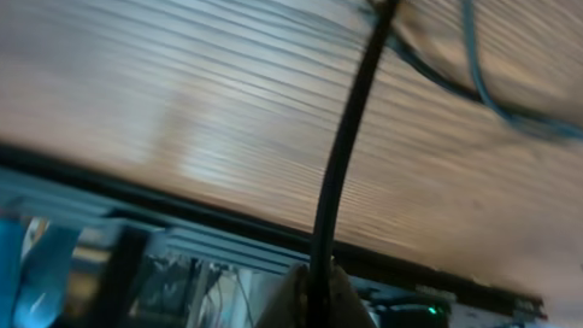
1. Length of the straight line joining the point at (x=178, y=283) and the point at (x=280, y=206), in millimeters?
About 1395 millimeters.
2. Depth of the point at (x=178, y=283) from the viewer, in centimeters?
About 155.1 centimeters.
